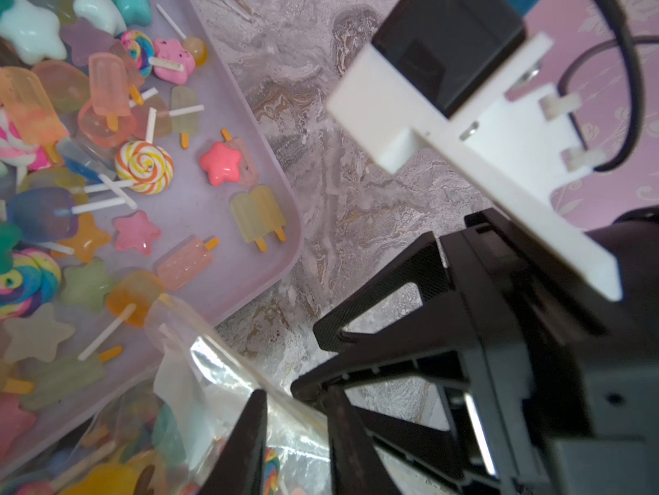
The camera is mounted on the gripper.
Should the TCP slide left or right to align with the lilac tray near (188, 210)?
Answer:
left
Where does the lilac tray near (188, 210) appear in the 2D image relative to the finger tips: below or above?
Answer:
above
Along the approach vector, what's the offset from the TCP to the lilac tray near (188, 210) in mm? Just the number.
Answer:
84
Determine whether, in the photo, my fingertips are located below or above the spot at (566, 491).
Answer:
above
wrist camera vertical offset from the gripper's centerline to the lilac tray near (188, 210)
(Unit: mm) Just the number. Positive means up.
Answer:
33
